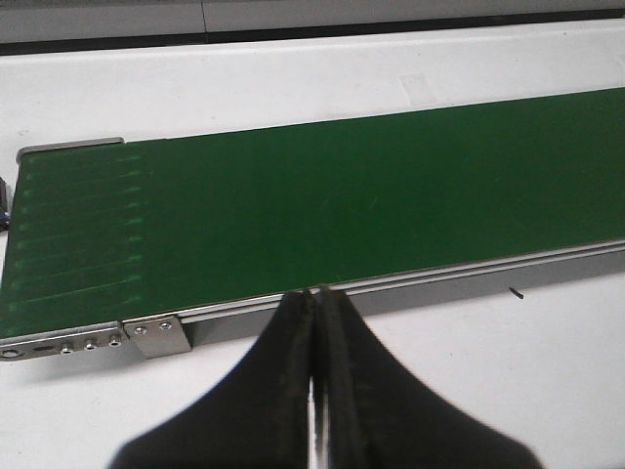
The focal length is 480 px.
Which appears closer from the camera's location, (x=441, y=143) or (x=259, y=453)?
(x=259, y=453)

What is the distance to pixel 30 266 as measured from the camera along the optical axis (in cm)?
32.0

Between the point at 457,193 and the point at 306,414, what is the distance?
32.3 centimetres

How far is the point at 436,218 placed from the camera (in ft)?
1.17

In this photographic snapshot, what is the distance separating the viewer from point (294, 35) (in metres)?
0.57

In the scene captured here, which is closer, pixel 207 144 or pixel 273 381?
pixel 273 381

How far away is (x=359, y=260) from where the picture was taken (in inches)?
13.18

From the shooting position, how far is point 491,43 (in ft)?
1.93

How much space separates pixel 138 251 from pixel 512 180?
0.29 metres

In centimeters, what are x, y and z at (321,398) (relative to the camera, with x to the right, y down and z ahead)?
(0.2, 3.4, 8.8)

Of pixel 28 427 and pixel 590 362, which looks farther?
pixel 590 362

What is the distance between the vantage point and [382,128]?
40.6 centimetres

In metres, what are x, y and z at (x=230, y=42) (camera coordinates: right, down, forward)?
(-0.096, -0.199, 0.563)

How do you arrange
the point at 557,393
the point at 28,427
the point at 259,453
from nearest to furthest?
the point at 259,453 < the point at 28,427 < the point at 557,393

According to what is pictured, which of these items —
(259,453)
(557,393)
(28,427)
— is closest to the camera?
(259,453)

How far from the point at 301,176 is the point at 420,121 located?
0.12 m

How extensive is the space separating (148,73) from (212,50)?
0.253 ft

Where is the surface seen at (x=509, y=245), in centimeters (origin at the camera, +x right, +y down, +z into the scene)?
(14.2, 2.4, 34.8)

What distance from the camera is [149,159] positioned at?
0.37m

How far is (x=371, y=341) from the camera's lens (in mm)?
90

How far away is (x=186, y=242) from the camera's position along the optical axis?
336mm

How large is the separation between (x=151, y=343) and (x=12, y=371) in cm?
10.9

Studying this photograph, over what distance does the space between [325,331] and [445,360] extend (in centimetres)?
30.6
